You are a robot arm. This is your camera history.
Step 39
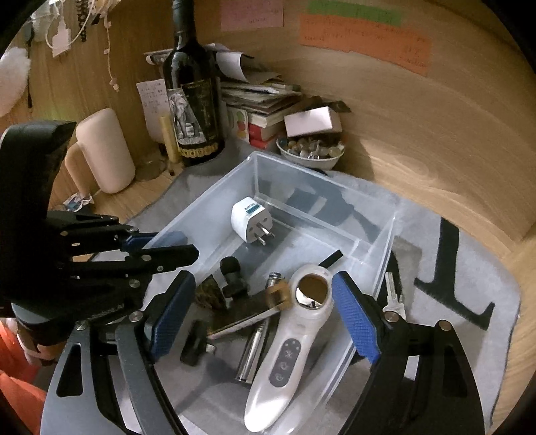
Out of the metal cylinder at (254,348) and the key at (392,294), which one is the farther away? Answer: the key
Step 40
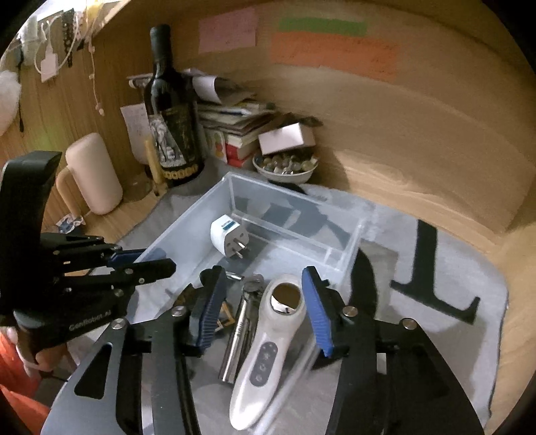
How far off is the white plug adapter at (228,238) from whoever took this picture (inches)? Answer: 8.7 inches
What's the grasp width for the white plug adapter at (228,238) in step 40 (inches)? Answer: 1.8 inches
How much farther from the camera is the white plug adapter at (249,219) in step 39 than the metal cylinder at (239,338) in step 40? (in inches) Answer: 1.5 inches
